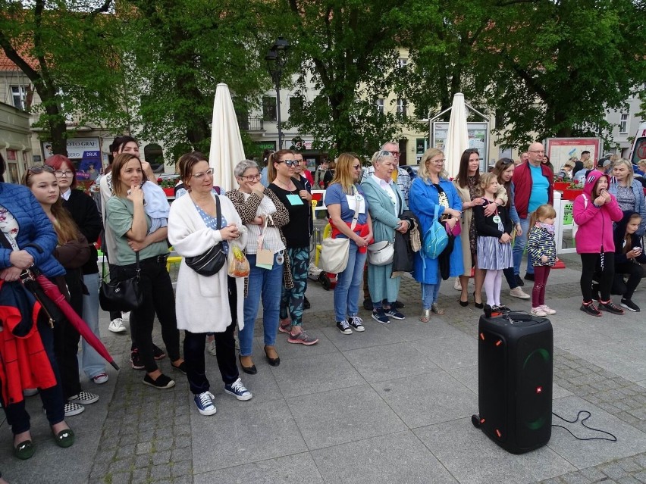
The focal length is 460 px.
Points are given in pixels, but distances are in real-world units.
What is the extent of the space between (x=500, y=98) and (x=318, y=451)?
20.2 metres

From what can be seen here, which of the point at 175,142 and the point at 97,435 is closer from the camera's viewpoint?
the point at 97,435

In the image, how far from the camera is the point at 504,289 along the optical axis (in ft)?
22.1

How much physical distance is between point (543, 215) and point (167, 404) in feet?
14.9

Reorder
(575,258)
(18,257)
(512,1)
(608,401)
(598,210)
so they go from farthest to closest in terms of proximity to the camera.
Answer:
1. (512,1)
2. (575,258)
3. (598,210)
4. (608,401)
5. (18,257)

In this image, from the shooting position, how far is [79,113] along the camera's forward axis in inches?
736

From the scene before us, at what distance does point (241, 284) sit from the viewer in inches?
140

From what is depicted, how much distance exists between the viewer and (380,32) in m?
15.0

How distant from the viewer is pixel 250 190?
397 centimetres

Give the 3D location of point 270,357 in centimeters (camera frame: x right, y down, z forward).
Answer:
(-49, 108, 429)

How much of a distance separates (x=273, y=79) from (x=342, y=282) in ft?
32.8

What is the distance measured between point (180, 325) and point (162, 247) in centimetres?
78

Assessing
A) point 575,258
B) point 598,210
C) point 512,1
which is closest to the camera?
point 598,210

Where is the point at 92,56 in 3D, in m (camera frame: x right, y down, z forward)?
(-7.47, -6.01, 14.92)

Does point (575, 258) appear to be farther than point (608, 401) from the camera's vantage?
Yes

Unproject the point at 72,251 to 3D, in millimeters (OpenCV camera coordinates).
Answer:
(-1830, 66, 3367)

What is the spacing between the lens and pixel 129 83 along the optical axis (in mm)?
15422

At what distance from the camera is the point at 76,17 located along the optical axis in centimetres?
1519

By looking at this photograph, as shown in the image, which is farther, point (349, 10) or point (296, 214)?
point (349, 10)

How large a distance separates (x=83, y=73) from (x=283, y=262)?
14201 millimetres

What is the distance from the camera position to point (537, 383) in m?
2.79

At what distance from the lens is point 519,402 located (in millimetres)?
2775

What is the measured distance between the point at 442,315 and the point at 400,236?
3.86 ft
